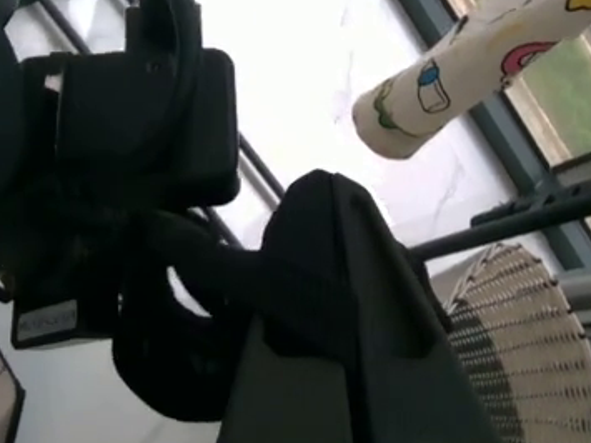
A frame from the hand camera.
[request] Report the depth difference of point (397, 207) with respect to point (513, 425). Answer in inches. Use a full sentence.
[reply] The front-to-back separation from point (513, 425) back to point (397, 207) is 11.6 inches.
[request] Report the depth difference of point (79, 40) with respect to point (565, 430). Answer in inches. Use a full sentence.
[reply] The front-to-back separation from point (565, 430) back to point (79, 40) is 4.5 inches.
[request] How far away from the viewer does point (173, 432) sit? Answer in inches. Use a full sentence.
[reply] The distance between the lens and point (173, 432) is 31.4 inches.
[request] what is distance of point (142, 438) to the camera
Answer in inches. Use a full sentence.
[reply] The camera depth at point (142, 438) is 30.3 inches.
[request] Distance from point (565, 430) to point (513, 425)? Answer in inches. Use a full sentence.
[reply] From point (513, 425) to point (565, 430) it is 3.1 inches.
